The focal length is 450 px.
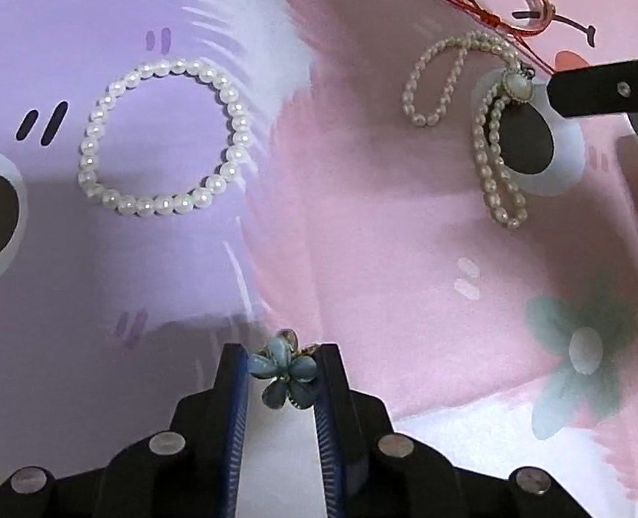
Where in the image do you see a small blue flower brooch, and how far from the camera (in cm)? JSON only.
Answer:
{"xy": [284, 369], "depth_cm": 12.3}

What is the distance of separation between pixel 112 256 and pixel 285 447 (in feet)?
0.317

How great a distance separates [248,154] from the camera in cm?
17.5

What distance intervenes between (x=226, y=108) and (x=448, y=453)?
166mm

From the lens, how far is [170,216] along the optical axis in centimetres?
16.6

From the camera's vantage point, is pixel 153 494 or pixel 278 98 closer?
pixel 153 494

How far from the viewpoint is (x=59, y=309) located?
152 mm

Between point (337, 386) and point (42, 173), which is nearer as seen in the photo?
point (337, 386)

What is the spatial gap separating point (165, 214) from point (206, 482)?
11.6cm

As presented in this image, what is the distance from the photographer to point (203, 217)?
16.7cm

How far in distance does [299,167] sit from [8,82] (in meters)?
0.149

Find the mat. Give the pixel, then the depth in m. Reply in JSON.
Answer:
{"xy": [408, 277], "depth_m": 0.173}

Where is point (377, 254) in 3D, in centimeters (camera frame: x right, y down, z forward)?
(2.2, -0.2, 17.3)

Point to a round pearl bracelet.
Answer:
(165, 137)

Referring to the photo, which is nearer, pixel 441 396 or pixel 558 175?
pixel 441 396

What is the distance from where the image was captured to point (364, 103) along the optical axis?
18.7 cm

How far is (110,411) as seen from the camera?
0.147 metres

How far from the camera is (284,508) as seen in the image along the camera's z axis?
0.487 ft

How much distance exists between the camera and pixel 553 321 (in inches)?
6.99

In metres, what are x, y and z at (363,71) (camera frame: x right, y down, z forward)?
(0.021, -0.083, 0.190)
